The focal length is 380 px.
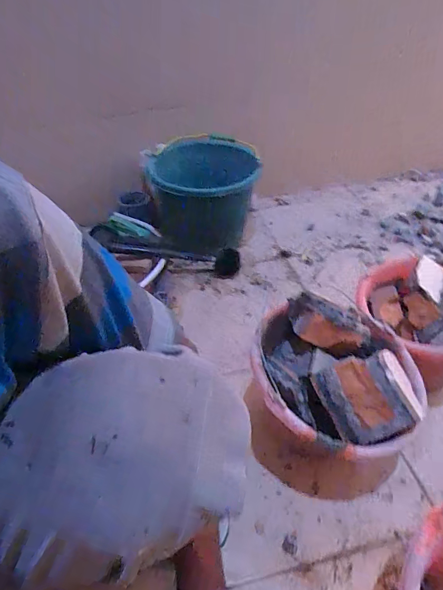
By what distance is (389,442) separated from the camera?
483 mm

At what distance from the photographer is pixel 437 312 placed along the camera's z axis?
23.96 inches

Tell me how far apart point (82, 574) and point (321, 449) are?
382 mm

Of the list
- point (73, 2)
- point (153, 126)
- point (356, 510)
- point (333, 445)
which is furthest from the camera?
point (153, 126)

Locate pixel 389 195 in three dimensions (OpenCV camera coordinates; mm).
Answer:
(545, -324, 1222)

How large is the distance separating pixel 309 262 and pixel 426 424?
482 mm

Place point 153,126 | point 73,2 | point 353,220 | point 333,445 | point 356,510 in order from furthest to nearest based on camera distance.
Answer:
point 153,126 > point 353,220 > point 73,2 > point 356,510 > point 333,445

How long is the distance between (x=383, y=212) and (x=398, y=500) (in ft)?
2.77

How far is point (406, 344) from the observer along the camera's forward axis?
1.929 feet

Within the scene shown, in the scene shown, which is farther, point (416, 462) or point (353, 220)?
point (353, 220)

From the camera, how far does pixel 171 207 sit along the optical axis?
0.97m

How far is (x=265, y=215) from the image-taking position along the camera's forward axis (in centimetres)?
116.1

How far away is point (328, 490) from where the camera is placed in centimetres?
57.6

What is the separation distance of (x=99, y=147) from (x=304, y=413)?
86.2 centimetres

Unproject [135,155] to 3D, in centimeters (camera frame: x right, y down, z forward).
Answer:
(-22.1, -35.8, 96.4)

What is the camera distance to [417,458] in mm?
604

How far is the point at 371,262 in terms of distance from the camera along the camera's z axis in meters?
0.98

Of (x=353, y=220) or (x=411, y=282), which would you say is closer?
(x=411, y=282)

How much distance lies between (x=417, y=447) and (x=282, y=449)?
0.22m

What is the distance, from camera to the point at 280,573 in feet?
1.66

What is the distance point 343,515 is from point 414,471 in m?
0.14

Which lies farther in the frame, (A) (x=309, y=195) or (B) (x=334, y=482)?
(A) (x=309, y=195)

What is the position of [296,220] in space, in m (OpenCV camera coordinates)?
(0.223, -0.222, 1.128)
